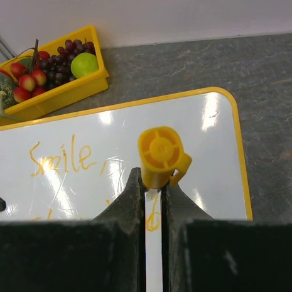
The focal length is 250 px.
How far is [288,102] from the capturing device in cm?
44.1

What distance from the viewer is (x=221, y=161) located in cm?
25.8

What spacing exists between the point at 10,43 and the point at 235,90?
2.657 ft

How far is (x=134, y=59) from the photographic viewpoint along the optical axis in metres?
0.659

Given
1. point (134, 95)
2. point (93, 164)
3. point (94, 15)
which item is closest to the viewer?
point (93, 164)

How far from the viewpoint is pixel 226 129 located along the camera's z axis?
257mm

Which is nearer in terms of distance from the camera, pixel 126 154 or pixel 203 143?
pixel 203 143

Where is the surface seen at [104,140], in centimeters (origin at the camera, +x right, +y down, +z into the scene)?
(-5.0, -0.6, 29.7)

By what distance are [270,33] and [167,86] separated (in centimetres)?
27.7

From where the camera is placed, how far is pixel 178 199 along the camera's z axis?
0.318 feet

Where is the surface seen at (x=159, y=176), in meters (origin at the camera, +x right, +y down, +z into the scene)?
(0.005, 0.011, 0.086)

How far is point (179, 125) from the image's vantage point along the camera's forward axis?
27.0cm

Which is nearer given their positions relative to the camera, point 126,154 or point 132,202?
point 132,202

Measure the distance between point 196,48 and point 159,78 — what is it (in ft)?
0.432

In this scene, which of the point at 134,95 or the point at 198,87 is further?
the point at 134,95

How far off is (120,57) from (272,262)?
2.336 feet

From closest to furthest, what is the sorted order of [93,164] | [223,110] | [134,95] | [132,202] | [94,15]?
[132,202], [223,110], [93,164], [134,95], [94,15]

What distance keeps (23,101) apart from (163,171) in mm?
596

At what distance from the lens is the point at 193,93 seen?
26.6cm

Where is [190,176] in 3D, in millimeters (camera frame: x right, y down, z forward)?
(48, 33, 267)

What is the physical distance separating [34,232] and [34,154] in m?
0.317

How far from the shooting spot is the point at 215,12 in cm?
58.8

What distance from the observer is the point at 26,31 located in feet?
2.694
